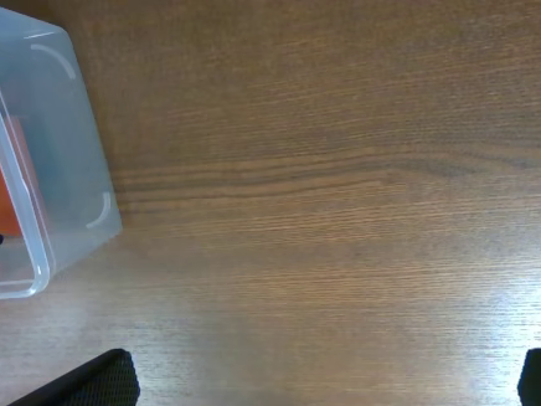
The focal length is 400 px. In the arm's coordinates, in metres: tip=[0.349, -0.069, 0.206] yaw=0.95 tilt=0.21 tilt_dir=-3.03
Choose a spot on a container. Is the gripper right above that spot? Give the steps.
Container: at (10, 49)
Going straight down, the gripper lands at: (366, 192)
Error right in the image ≈ -0.216 m
Error up in the image ≈ 0.096 m
Image right, in the arm's axes = (cos(yaw), sin(yaw)) = (cos(0.95), sin(0.95)) = (0.582, 0.813)
Image up, in the arm's axes = (-sin(yaw), cos(yaw)) = (-0.813, 0.582)
Move = error right · image right + error up · image up = -0.216 · (0.582, 0.813) + 0.096 · (-0.813, 0.582) = (-0.204, -0.120) m
New position = tip + move = (0.349, -0.069) + (-0.204, -0.120) = (0.145, -0.189) m
Distance to move = √((-0.204)² + (-0.120)²) = 0.237 m
Lined up (within 0.02 m)? 0.237 ≥ 0.02, so no
